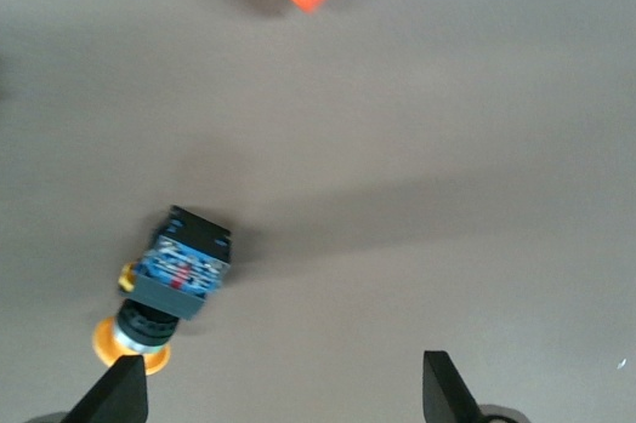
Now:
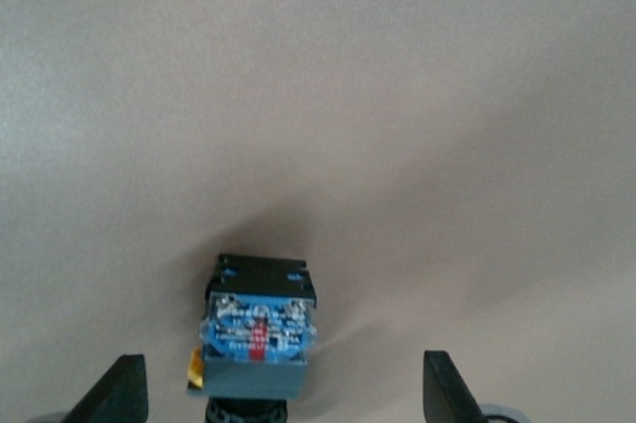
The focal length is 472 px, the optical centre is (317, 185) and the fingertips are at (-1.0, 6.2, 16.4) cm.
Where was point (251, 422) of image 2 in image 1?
[153, 325]
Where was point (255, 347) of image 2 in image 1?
[176, 279]
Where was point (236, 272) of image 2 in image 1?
[181, 224]
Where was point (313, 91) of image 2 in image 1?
[284, 126]
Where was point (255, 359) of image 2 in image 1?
[172, 287]
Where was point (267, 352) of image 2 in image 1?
[183, 285]
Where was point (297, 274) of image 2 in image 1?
[222, 241]
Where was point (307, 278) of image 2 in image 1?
[228, 246]
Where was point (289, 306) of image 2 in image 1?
[210, 261]
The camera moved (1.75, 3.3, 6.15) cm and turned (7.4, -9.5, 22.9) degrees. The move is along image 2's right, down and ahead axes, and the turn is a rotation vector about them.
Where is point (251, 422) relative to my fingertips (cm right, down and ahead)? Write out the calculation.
Same point in image 1: (153, 325)
Lens distortion: small
Without the rotation = (153, 325) rotated by (-7.4, 9.5, -22.9) degrees = (308, 427)
Parallax in x = 308 - 251 = 57 px
Pixels from centre = 308 - 317 = -9 px
Depth = (focal length * move right - pixels from centre * move ahead) / parallax = (472 * 1.75 - (-9) * 6.15) / 57 = (826 - (-55.35)) / 57 = 881.35 / 57 = 15.5 cm
Right of the camera = (x - centre x) * depth / focal length = (251 - 317) * 15.5 / 472 = -2.2 cm
Down from the camera = (y - centre y) * depth / focal length = (422 - 185) * 15.5 / 472 = 7.8 cm
From the fingertips = (right, down, depth) - fingertips = (-2.2, 7.8, 15.5) - (-1.0, 6.2, 16.4) = (-1.2, 1.6, -0.9) cm
Between the fingers? maybe
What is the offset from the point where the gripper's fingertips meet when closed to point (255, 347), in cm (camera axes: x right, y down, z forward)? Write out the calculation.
Same point in image 1: (176, 279)
Lens distortion: small
Without the rotation = (176, 279) rotated by (-7.4, 9.5, -22.9) degrees = (312, 373)
Parallax in x = 312 - 255 = 57 px
Pixels from centre = 312 - 317 = -5 px
Depth = (focal length * move right - pixels from centre * move ahead) / parallax = (472 * 1.75 - (-5) * 6.15) / 57 = (826 - (-30.75)) / 57 = 856.75 / 57 = 15.0 cm
Right of the camera = (x - centre x) * depth / focal length = (255 - 317) * 15.0 / 472 = -2.0 cm
Down from the camera = (y - centre y) * depth / focal length = (347 - 185) * 15.0 / 472 = 5.1 cm
From the fingertips = (right, down, depth) - fingertips = (-2.0, 5.1, 15.0) - (-1.0, 6.2, 16.4) = (-1.0, -1.1, -1.4) cm
Between the fingers? maybe
